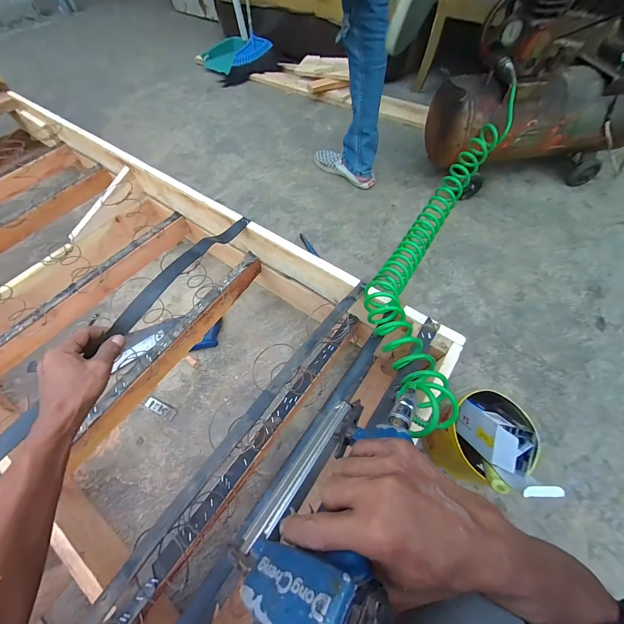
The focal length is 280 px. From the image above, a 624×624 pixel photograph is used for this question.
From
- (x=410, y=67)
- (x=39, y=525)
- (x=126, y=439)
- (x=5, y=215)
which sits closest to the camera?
(x=39, y=525)

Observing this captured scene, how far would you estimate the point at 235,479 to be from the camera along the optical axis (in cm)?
47.1

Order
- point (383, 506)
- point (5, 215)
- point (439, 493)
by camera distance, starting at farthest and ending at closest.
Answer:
point (5, 215)
point (439, 493)
point (383, 506)

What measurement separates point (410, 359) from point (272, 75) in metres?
1.607

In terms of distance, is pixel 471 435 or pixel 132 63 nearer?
pixel 471 435

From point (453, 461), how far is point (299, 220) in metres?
0.784

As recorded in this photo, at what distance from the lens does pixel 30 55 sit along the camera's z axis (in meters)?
1.625

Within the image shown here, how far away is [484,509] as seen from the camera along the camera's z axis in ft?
0.698

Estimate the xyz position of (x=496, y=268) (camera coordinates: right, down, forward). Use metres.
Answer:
(0.556, -0.130, 0.848)

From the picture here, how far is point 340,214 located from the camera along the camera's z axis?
0.956 metres

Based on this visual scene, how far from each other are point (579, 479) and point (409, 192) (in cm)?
90.6

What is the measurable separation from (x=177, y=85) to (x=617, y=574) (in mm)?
2270

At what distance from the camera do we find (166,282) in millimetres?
461

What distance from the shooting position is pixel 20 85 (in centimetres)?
144.3

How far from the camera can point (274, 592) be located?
178 mm

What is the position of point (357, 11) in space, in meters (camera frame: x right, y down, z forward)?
(0.113, -0.745, 0.698)

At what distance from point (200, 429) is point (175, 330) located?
0.235 meters

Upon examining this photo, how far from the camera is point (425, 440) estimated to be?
0.602m

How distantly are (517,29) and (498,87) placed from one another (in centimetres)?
10.6

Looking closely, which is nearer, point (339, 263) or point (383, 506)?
point (383, 506)

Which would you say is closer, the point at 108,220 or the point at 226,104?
the point at 108,220

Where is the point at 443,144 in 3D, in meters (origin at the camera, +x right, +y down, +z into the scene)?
(0.399, -0.509, 0.854)

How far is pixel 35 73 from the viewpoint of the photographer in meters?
1.521
